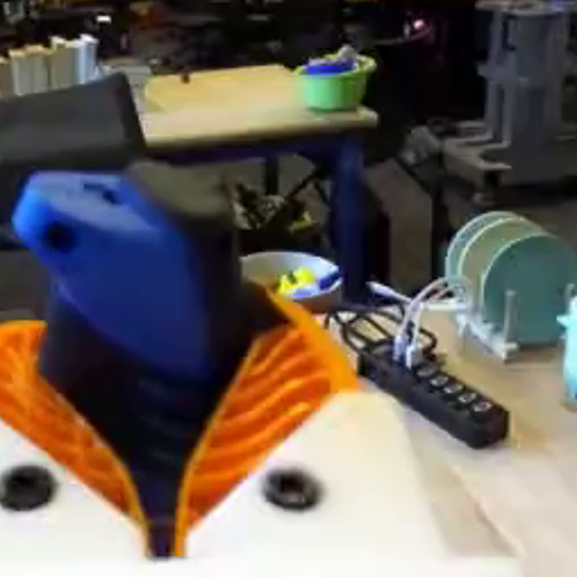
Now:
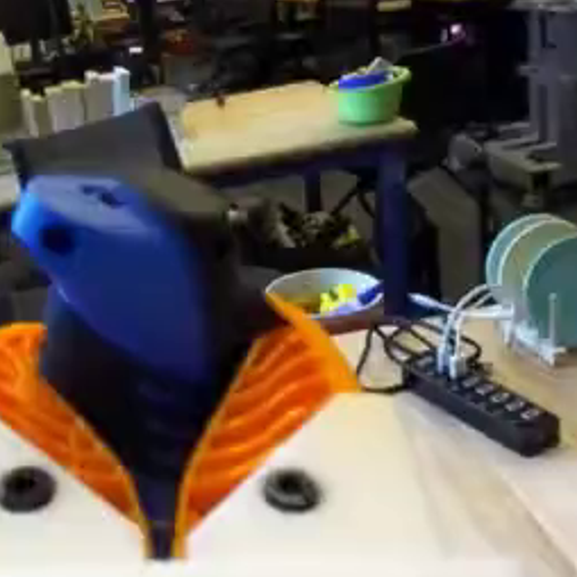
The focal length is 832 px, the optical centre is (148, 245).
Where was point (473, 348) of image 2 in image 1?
[429, 339]
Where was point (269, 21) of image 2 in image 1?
[236, 1]
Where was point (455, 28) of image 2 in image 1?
[418, 23]
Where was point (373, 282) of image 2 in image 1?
[333, 269]
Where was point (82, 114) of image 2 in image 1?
[46, 80]
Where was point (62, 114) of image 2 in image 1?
[25, 78]
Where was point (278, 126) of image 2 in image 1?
[242, 106]
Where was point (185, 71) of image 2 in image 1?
[149, 44]
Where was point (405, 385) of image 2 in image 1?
[361, 371]
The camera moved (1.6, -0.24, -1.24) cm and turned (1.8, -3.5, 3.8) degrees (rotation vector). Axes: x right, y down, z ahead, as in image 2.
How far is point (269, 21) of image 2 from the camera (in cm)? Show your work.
Same point in image 1: (236, 1)
Lens distortion: small
Without the rotation = (236, 1) rotated by (-1.8, 3.5, -3.8) degrees = (271, 20)
Parallax in x = 271 − 269 = 2 px, too small to triangulate
Depth by eye ≈ 473.6 cm
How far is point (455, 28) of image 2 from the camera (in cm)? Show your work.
Same point in image 1: (418, 23)
Lens distortion: small
Without the rotation = (418, 23) rotated by (-1.8, 3.5, -3.8) degrees = (458, 27)
Parallax in x = 458 − 455 = 3 px, too small to triangulate
Depth by eye ≈ 403.5 cm
